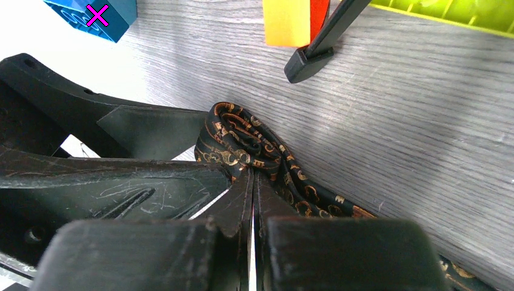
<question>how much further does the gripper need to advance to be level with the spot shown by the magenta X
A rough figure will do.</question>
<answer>approx. 12 cm</answer>
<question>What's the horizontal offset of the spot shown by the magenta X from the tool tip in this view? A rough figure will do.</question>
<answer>12 cm left</answer>
